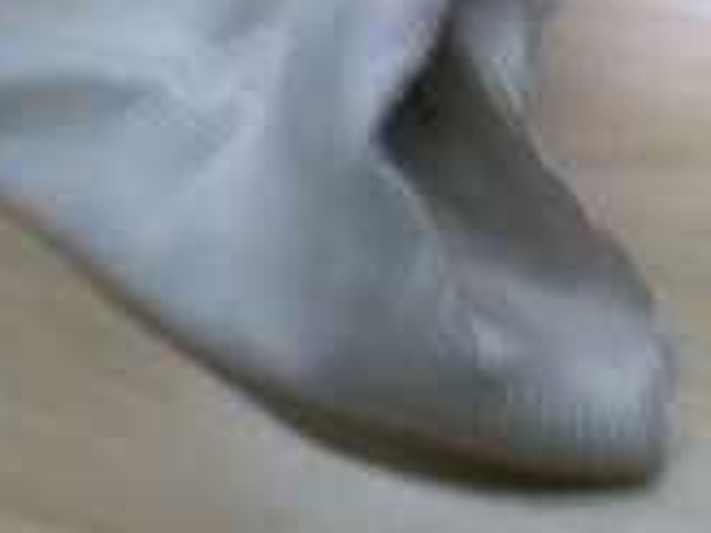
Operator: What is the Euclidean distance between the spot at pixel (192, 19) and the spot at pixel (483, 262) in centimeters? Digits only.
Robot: 9.6
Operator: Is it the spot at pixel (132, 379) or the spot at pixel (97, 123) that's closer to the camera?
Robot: spot at pixel (132, 379)
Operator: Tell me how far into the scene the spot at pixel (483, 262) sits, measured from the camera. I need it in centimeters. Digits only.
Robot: 18.7
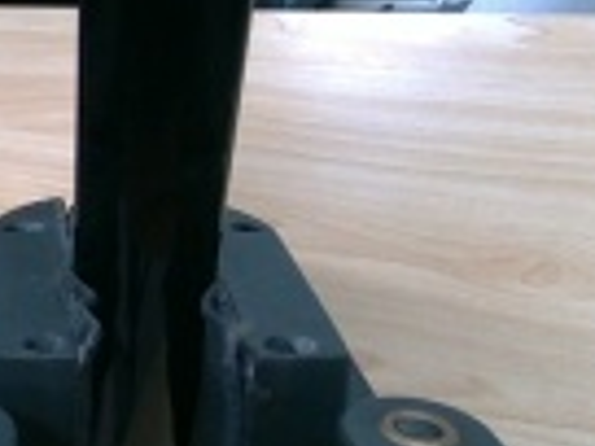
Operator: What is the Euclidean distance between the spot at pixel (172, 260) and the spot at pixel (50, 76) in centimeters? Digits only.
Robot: 51.0
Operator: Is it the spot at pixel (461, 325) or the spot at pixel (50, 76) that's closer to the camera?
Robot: spot at pixel (461, 325)
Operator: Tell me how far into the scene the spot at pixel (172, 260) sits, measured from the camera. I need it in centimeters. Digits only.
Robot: 8.5
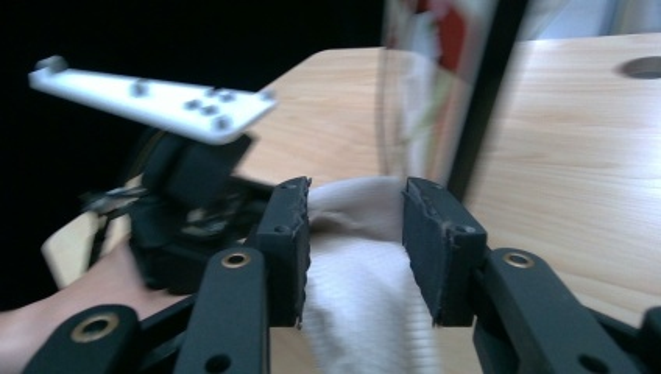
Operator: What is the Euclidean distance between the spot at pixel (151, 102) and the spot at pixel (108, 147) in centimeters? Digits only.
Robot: 106.7
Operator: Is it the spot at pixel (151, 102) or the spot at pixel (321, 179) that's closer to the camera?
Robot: spot at pixel (151, 102)
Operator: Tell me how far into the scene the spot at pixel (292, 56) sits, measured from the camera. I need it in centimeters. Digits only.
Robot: 141.8
